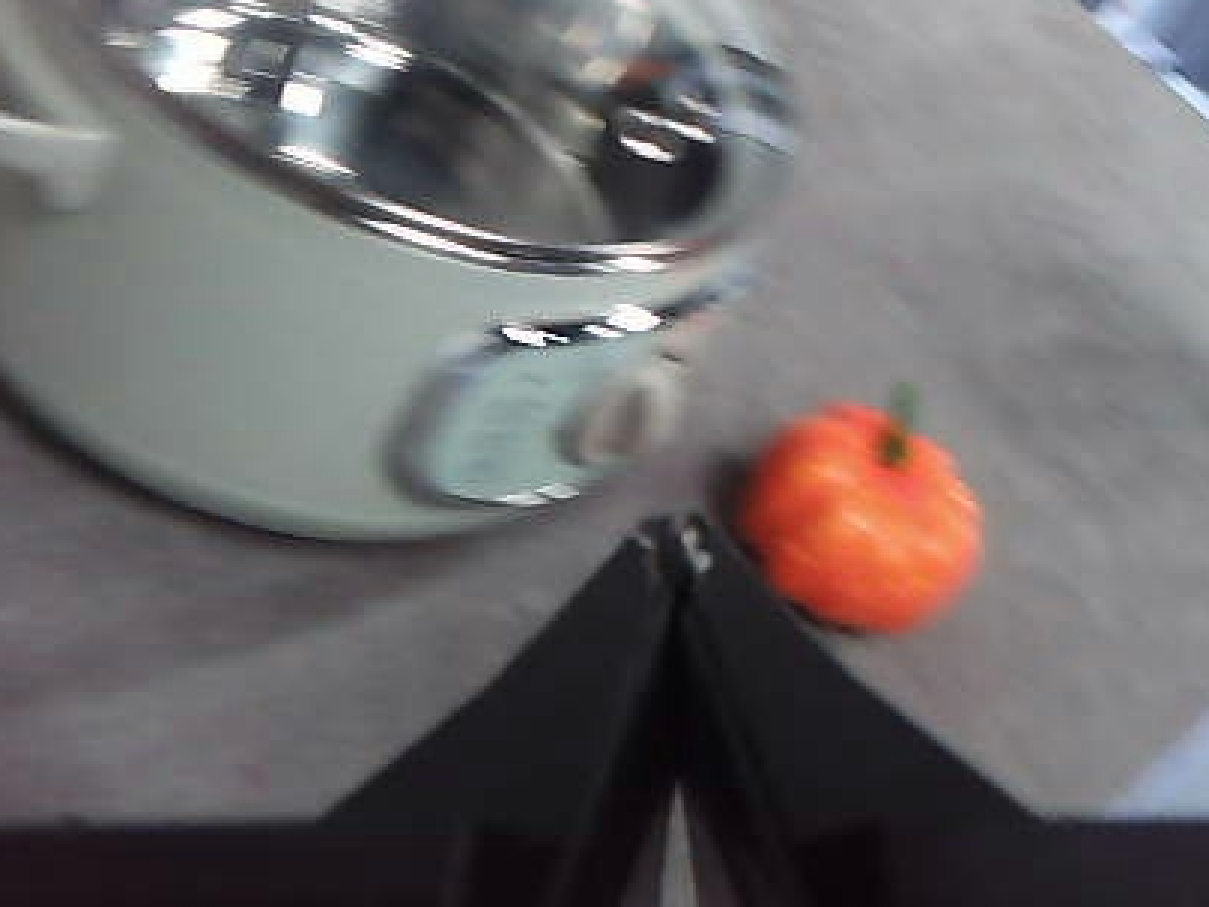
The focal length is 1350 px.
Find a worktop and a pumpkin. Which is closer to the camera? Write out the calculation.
Worktop: pixel (1129, 314), depth ≈ 75.0 cm
Pumpkin: pixel (864, 517), depth ≈ 45.8 cm
Depths: 45.8 < 75.0
Closer: pumpkin
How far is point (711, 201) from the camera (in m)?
0.405
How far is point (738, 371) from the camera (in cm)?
56.2
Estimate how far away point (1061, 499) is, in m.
0.596
